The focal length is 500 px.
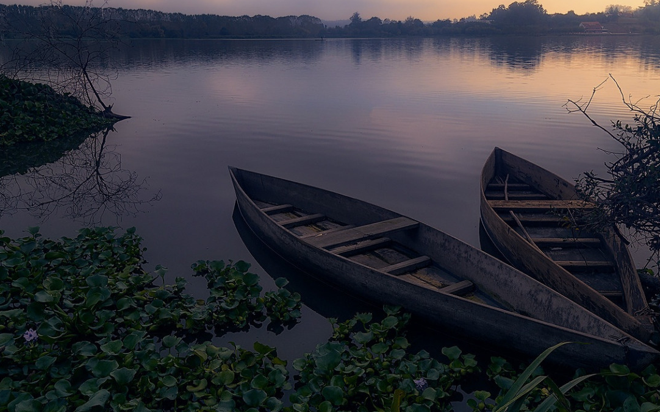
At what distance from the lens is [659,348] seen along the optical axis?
494 centimetres

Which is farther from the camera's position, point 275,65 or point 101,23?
point 275,65

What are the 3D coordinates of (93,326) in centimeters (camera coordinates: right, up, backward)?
(-243, -124, -483)

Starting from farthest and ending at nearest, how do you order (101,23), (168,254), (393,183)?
1. (101,23)
2. (393,183)
3. (168,254)

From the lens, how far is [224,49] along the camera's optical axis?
245 ft

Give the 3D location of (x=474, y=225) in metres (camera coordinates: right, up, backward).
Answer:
(2.62, -0.38, -9.60)

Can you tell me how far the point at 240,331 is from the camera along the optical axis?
5.57m

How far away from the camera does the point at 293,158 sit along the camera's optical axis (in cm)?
1446

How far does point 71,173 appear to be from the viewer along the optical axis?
12.3m

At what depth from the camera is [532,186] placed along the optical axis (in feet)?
32.3

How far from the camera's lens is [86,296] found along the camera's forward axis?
205 inches

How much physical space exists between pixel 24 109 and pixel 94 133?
7.57 feet

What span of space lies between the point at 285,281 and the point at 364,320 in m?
1.13

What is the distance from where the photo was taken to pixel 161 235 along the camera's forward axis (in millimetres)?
8575

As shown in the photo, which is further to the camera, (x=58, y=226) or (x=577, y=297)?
(x=58, y=226)

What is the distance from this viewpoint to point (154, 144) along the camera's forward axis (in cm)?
1564

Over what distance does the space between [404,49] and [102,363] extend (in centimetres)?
8150

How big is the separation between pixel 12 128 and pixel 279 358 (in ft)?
47.3

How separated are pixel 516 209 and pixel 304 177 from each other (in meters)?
5.53

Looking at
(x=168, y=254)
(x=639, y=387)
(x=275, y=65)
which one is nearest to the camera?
(x=639, y=387)

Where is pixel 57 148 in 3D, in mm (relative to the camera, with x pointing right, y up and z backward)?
(-8415, 1777, -14578)

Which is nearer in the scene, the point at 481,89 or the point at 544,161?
the point at 544,161

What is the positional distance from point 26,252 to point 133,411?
4.15 metres
